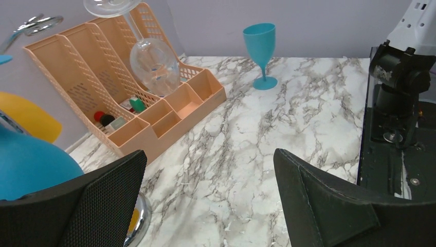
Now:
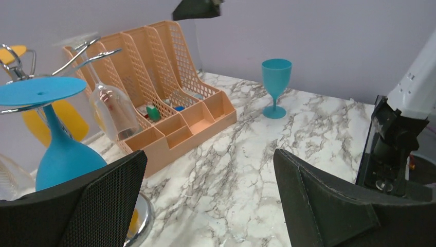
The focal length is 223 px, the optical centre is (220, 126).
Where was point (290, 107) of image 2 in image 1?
[281, 75]
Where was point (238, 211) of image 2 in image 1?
[240, 190]
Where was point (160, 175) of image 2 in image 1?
[153, 167]
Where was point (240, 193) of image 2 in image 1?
[239, 171]
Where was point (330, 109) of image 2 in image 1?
[324, 70]
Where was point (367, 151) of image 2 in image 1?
[369, 105]
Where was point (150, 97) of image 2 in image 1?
[132, 89]
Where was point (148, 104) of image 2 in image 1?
[131, 97]
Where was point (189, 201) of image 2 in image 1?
[187, 189]
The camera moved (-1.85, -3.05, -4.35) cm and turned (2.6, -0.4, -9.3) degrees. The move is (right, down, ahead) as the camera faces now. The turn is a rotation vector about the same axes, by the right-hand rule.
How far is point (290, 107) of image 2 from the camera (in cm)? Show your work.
In image 1: (281, 75)
Lens distortion: small
Without the rotation = (281, 75) rotated by (-2.6, 0.4, 9.3) degrees = (289, 96)
Shift in y = 96 − 107 = -11 px
Pixels from centre = 96 − 126 = -30 px
Depth = (focal length × move down − pixels from centre × move ahead) ÷ shift = (223 × (-3.05) − (-30) × (-4.35)) ÷ (-11) = (-680.15 − 130.5) ÷ (-11) = -810.65 ÷ (-11) = 73.7 cm
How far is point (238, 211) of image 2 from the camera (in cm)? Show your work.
In image 1: (240, 190)
Lens distortion: small
Without the rotation = (240, 190) rotated by (-2.6, 0.4, 9.3) degrees = (230, 204)
Shift in x = 230 − 238 = -8 px, too small to triangulate
Depth by eye ≈ 45.8 cm
